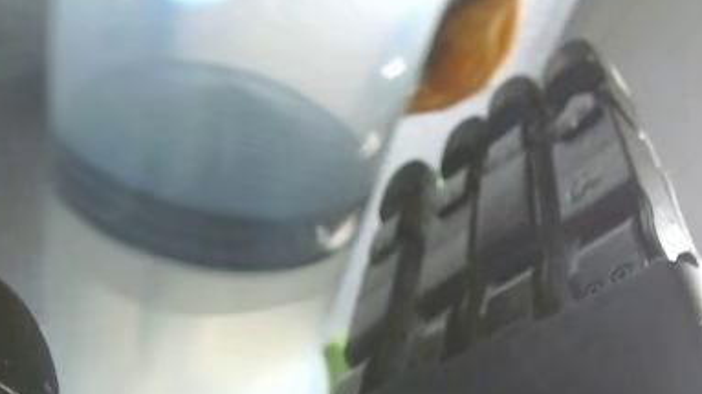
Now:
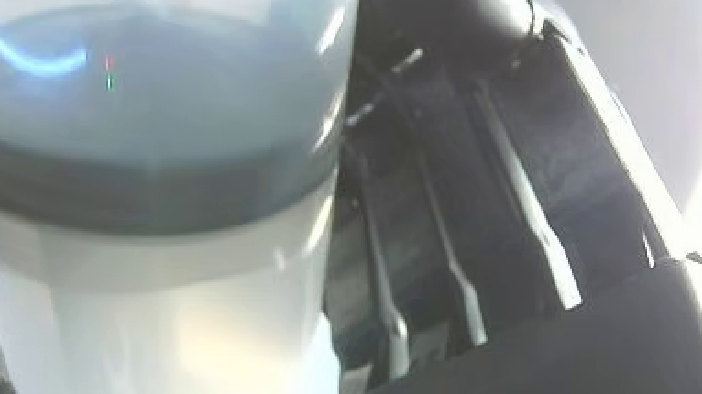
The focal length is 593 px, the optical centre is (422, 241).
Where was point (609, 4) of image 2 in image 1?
out of view
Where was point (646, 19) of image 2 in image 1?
out of view
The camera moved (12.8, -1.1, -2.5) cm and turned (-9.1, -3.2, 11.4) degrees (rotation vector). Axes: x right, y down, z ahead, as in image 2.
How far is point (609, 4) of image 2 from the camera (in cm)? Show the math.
Same point in image 1: out of view, so can't triangulate
Estimated depth ~ 50.2 cm
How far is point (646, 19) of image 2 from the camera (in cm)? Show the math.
Same point in image 1: out of view, so can't triangulate
Estimated depth ~ 50.2 cm
